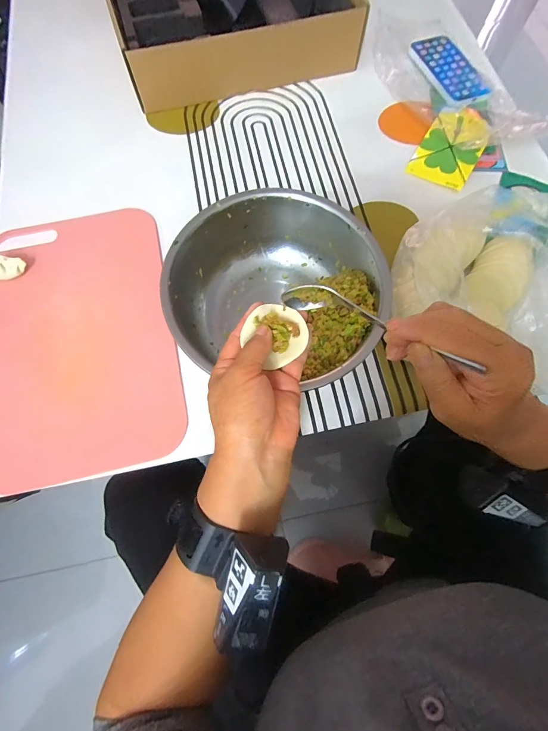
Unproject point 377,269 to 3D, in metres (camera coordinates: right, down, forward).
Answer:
(0.109, -0.101, 0.354)

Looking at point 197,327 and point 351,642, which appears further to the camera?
point 197,327

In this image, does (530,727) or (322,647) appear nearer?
(530,727)

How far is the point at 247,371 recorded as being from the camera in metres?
0.235

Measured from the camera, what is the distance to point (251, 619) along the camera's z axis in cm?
19.4

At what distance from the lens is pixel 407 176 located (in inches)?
19.89

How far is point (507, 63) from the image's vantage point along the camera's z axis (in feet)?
4.734

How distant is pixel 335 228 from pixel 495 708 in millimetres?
387

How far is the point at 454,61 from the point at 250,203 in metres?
0.479

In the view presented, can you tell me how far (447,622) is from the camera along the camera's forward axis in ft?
0.701

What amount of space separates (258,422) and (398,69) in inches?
25.73

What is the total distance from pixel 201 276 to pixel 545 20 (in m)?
1.780

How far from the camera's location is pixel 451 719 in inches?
6.73

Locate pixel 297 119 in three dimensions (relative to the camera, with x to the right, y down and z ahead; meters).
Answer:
(0.036, -0.376, 0.519)

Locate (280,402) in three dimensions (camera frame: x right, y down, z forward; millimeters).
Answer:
(5, 28, 254)

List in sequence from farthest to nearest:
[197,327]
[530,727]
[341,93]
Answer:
[341,93], [197,327], [530,727]

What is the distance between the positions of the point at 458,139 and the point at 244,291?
1.292ft

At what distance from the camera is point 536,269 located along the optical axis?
15.77 inches

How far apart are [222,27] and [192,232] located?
436 mm

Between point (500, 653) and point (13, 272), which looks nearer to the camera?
point (500, 653)

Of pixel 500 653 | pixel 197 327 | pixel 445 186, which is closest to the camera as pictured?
pixel 500 653

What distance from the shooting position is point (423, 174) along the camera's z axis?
494 millimetres

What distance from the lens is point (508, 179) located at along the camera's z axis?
49.7 cm
